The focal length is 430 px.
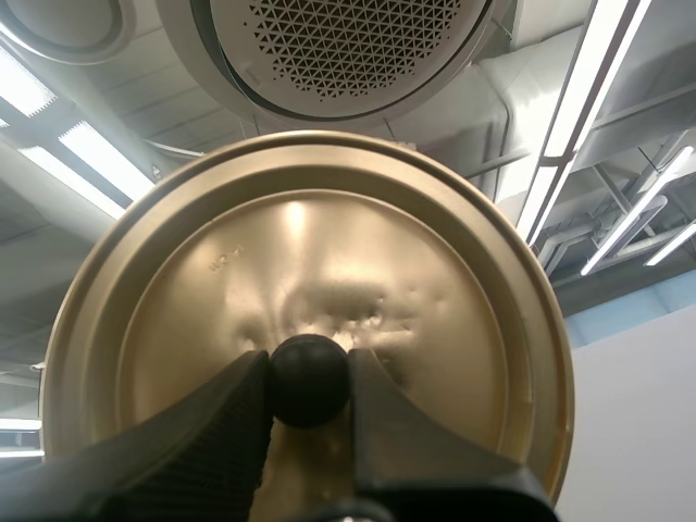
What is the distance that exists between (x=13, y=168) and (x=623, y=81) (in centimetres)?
233.4

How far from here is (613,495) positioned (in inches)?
19.82

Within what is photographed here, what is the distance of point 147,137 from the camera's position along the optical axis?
5.861 ft

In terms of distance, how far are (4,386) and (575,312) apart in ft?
13.277

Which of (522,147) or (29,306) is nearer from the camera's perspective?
(522,147)

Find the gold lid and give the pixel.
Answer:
(310, 272)

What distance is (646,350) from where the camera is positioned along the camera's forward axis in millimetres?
546

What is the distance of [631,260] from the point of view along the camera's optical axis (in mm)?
3455

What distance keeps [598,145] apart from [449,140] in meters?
0.761

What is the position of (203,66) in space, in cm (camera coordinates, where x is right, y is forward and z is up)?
(-34.4, 95.0, 43.7)

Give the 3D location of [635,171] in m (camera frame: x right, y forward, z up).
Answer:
(1.786, 2.672, 0.565)

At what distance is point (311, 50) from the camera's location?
3.147 ft

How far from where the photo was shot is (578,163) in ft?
6.629

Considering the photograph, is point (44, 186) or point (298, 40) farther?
point (44, 186)

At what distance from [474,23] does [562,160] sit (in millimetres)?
936

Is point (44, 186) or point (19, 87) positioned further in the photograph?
point (44, 186)

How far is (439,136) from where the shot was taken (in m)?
1.689

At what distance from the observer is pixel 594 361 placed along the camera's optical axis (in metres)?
0.553
